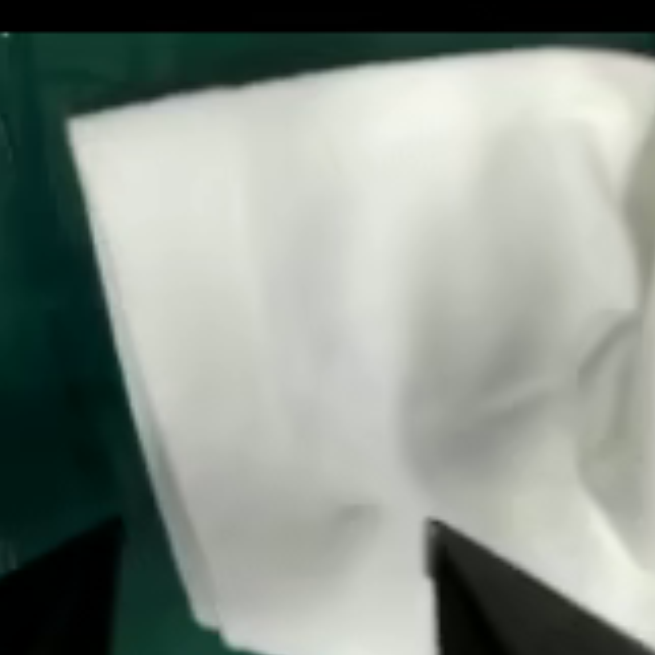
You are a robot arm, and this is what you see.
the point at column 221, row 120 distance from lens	13.9 cm
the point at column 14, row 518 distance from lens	15.0 cm
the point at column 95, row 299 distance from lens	14.4 cm
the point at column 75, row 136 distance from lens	13.5 cm
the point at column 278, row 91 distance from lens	14.0 cm
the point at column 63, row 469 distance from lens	15.0 cm
